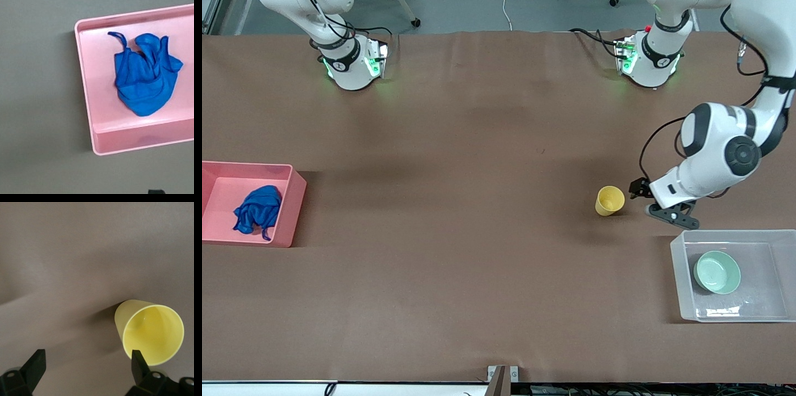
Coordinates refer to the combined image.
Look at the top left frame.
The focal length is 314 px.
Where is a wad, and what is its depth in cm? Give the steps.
Position in the image: (145, 82)
Edges: (143, 34), (154, 111)
Span in pixels = √((154 − 143)² + (111 − 34)²) = 78 px
Actual span ≈ 15.9 cm
Depth = focal length × actual span ÷ span in pixels = 314 × 15.9 ÷ 78 = 64.0 cm
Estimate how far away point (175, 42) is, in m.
0.636
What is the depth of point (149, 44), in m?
0.610
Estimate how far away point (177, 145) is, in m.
0.665
